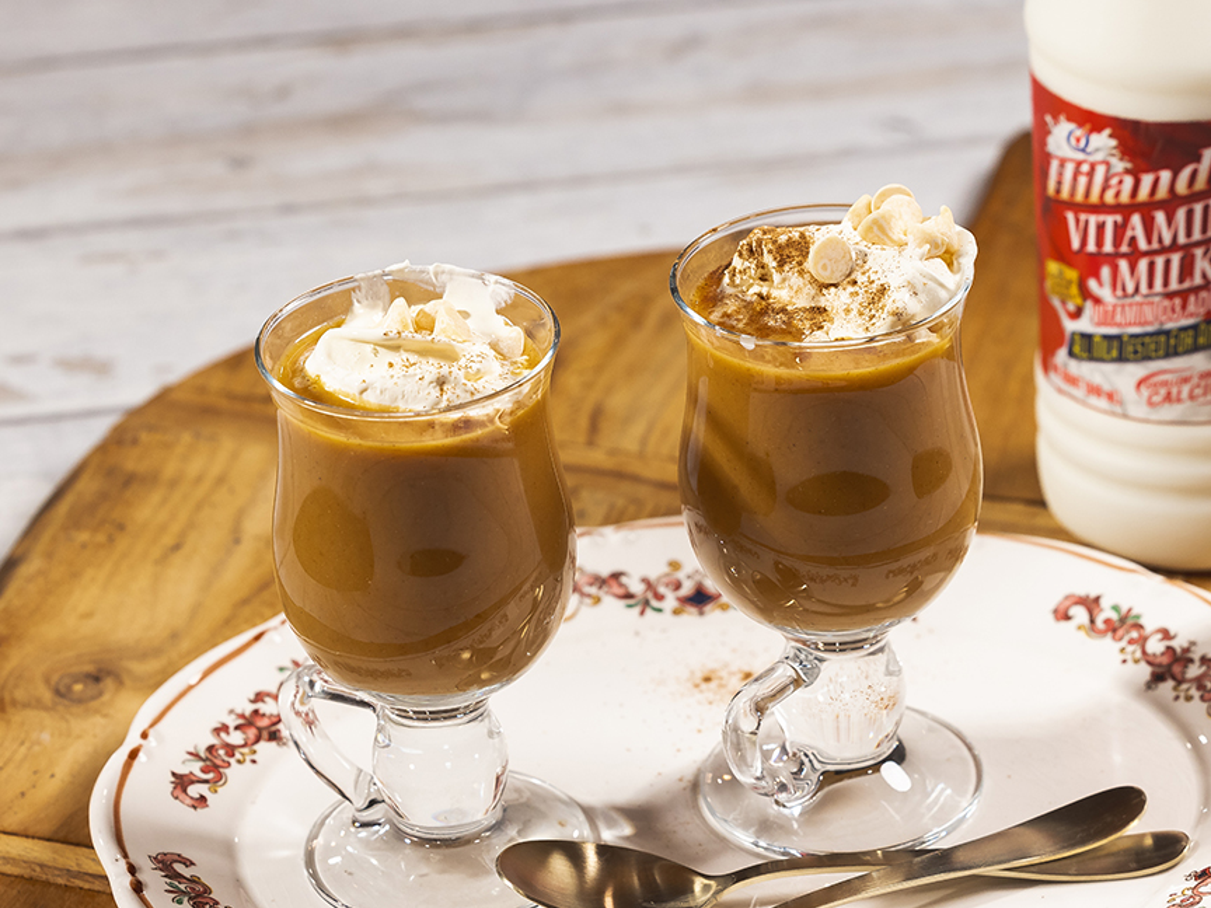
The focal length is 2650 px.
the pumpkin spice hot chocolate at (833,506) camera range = 63.9 cm
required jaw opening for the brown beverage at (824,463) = 7.7 cm
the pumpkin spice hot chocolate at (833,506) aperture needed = 7.2 cm
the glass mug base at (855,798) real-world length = 7.0 cm
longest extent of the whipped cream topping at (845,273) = 6.5 cm
